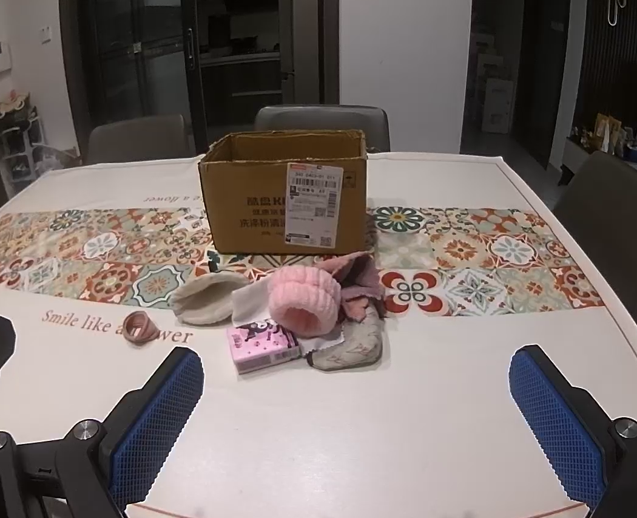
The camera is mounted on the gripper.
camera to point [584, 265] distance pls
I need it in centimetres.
About 48.4 centimetres.
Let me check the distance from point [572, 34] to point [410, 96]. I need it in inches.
About 67.0 inches.
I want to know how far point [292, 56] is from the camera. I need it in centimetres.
About 168.2 centimetres.
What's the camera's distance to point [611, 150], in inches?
About 73.0 inches.
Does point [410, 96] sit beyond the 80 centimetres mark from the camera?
Yes.
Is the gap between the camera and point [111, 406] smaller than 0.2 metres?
No.
